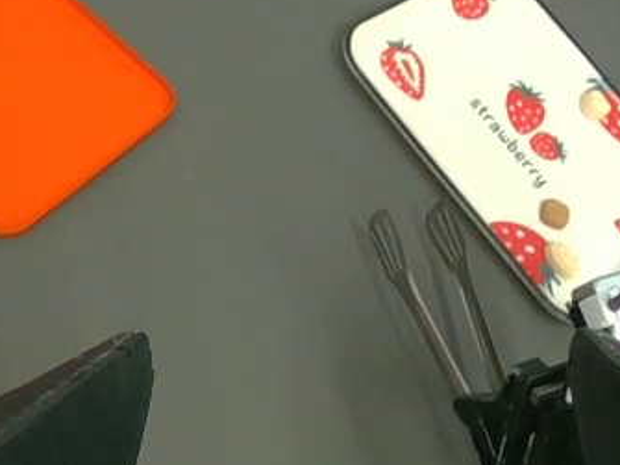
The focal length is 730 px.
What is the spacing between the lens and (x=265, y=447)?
51.7cm

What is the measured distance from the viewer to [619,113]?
76.1 cm

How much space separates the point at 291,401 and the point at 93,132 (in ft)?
0.84

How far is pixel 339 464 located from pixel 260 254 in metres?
0.17

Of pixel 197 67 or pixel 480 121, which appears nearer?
pixel 197 67

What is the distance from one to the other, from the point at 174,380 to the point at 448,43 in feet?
1.42

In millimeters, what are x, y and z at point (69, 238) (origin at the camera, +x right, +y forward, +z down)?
(-174, 535, 4)

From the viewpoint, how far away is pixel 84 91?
58.3cm

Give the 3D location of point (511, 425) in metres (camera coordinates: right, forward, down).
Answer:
(0.128, 0.449, 0.123)

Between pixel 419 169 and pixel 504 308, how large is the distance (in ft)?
0.48

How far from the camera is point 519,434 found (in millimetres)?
446

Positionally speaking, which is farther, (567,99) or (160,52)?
(567,99)

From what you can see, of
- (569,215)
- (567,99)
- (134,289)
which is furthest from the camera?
(567,99)

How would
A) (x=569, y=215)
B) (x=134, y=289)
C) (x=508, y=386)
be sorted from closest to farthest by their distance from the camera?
1. (x=508, y=386)
2. (x=134, y=289)
3. (x=569, y=215)

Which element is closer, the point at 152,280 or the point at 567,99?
the point at 152,280

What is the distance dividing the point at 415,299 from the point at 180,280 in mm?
193

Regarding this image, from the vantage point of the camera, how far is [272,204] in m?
0.60

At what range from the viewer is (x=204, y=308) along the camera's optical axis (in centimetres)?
54.5

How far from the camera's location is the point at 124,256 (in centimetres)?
54.3

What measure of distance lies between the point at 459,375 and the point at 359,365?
0.09 m

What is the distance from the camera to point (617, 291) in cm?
39.6

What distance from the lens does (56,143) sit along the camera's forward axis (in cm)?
55.9

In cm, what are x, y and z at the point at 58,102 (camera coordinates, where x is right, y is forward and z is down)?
(-19.4, 57.3, -10.0)
